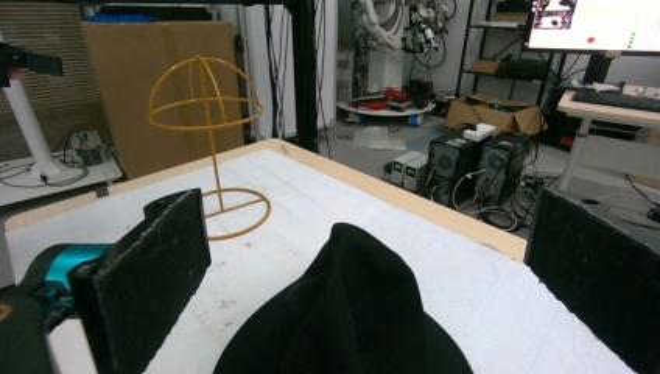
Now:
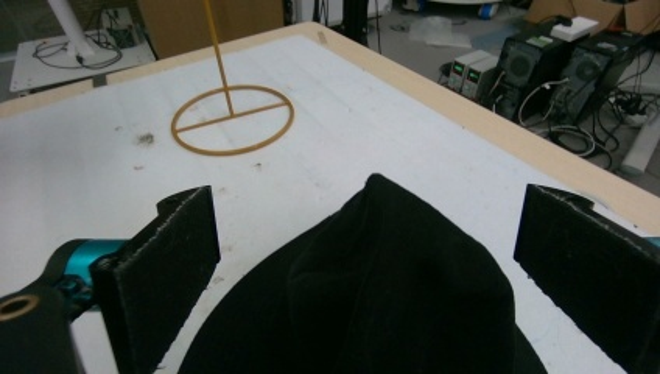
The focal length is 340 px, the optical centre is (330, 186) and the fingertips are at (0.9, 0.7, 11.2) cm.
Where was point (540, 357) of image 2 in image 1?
[454, 340]
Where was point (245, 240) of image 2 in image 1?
[245, 296]
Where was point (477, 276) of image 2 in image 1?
[392, 263]
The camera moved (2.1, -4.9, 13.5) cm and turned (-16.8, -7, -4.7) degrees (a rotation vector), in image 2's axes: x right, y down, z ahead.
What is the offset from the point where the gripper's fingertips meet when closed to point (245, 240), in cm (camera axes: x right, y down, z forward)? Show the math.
Same point in image 1: (245, 296)
Lens distortion: small
Corrected for the turn = (245, 296) rotated by (16.8, 7, 4.7) degrees = (287, 186)
Parallax in y = 186 - 240 = -54 px
Pixels from centre = 186 - 186 = 0 px
Depth = (focal length * move down - pixels from centre * move ahead) / parallax = (340 * (-4.9) - 0 * 13.5) / (-54) = (-1666 - 0) / (-54) = -1666 / (-54) = 30.9 cm
Right of the camera = (x - centre x) * depth / focal length = (245 - 330) * 30.9 / 340 = -7.7 cm
Down from the camera = (y - centre y) * depth / focal length = (240 - 186) * 30.9 / 340 = 4.9 cm
From the fingertips = (right, down, depth) - fingertips = (-7.7, 4.9, 30.9) - (0.9, 0.7, 11.2) = (-8.6, 4.2, 19.7) cm
Between the fingers? no
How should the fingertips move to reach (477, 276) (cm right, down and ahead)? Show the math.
Same point in image 1: (392, 263)
Lens distortion: small
Corrected for the turn = (392, 263) rotated by (16.8, 7, 4.7) degrees = (432, 169)
Parallax in y = 169 - 276 = -107 px
Pixels from centre = 169 - 186 = -17 px
Depth = (focal length * move down - pixels from centre * move ahead) / parallax = (340 * (-4.9) - (-17) * 13.5) / (-107) = (-1666 - (-229.5)) / (-107) = -1436.5 / (-107) = 13.4 cm
Right of the camera = (x - centre x) * depth / focal length = (477 - 330) * 13.4 / 340 = 5.8 cm
Down from the camera = (y - centre y) * depth / focal length = (276 - 186) * 13.4 / 340 = 3.5 cm
From the fingertips = (right, down, depth) - fingertips = (5.8, 3.5, 13.4) - (0.9, 0.7, 11.2) = (4.9, 2.8, 2.2) cm
Between the fingers? no
